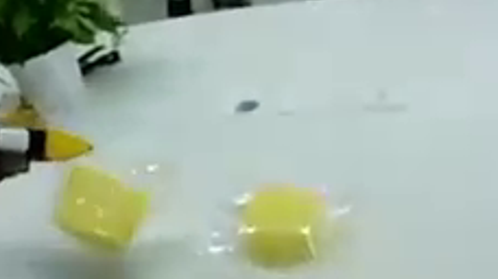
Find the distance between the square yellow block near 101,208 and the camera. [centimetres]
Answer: 46.5 centimetres.
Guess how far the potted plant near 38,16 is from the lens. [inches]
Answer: 34.2 inches.
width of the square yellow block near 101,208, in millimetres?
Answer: 92 millimetres.
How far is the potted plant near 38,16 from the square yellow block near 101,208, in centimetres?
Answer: 53.9 centimetres.
